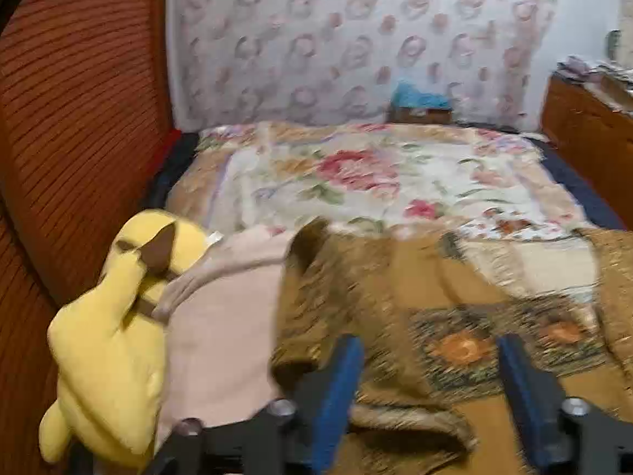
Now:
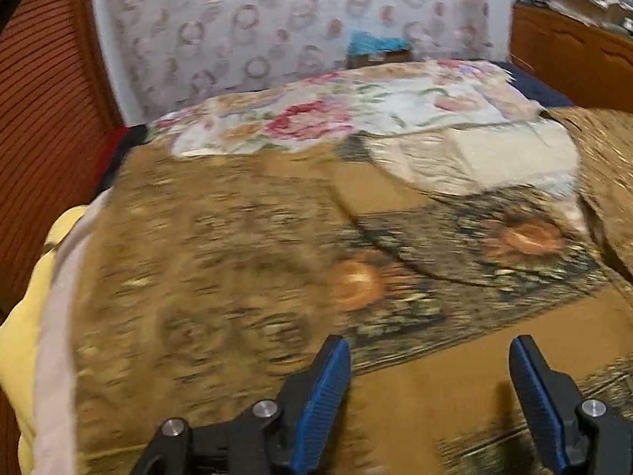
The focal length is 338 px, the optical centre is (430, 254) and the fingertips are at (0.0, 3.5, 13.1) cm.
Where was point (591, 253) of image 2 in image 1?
[596, 344]
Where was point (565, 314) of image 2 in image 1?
[578, 378]
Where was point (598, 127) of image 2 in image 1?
[614, 248]
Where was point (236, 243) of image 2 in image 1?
[386, 308]
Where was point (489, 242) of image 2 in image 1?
[539, 332]
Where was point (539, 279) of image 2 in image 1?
[565, 357]
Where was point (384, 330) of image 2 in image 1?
[482, 377]
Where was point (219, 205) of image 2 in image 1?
[373, 279]
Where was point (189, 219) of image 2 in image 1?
[355, 287]
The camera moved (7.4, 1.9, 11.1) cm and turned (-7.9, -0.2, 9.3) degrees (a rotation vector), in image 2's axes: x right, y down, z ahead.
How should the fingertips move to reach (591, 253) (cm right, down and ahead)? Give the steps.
Match in image 1: (596, 344)
Lens distortion: too large to triangulate
Estimated depth ≈ 17.0 cm
Right of the camera ≈ 8.8 cm
Down from the camera ≈ -0.1 cm
Offset = (right, down, depth) - fingertips = (8.8, -0.1, 17.0) - (0.0, 3.5, 13.1) = (8.8, -3.6, 3.9) cm
Between the fingers? no
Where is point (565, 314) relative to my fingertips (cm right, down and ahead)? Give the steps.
Match in image 1: (578, 378)
Lens distortion: too large to triangulate
Estimated depth ≈ 14.6 cm
Right of the camera ≈ 6.3 cm
Down from the camera ≈ 2.8 cm
Offset = (right, down, depth) - fingertips = (6.3, 2.8, 14.6) - (0.0, 3.5, 13.1) = (6.3, -0.7, 1.5) cm
Between the fingers? no
